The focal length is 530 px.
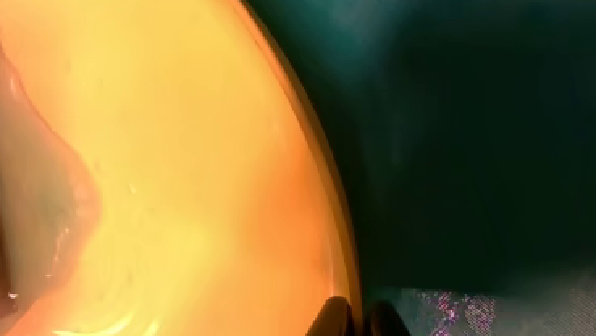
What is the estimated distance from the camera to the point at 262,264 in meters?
0.12

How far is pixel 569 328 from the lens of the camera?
0.10 m

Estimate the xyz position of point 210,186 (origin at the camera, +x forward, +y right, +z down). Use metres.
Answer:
(0.119, -0.019, 0.004)

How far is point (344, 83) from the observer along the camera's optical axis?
101mm

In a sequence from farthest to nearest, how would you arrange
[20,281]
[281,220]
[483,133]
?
[20,281]
[281,220]
[483,133]

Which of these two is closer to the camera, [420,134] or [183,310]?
[420,134]

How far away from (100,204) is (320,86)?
0.07 meters

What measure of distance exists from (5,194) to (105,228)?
31 mm

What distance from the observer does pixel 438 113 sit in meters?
0.10

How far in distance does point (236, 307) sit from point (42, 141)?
0.06 m

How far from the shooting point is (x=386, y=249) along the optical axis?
107 millimetres

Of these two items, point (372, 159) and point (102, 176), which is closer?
point (372, 159)

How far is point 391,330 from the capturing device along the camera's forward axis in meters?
0.08

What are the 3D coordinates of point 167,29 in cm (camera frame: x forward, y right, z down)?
(11.2, -2.7, -2.9)

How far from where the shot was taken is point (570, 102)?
0.278 ft

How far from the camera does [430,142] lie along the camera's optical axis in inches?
3.82

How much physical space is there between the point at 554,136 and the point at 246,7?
63 mm

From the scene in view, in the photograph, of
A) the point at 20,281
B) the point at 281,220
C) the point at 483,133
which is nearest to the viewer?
the point at 483,133

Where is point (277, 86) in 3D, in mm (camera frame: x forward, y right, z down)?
(105, -4, -16)

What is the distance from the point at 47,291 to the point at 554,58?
137 millimetres

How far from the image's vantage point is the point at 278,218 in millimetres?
113

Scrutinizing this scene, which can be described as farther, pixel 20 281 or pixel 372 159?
pixel 20 281

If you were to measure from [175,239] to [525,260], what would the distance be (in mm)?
78
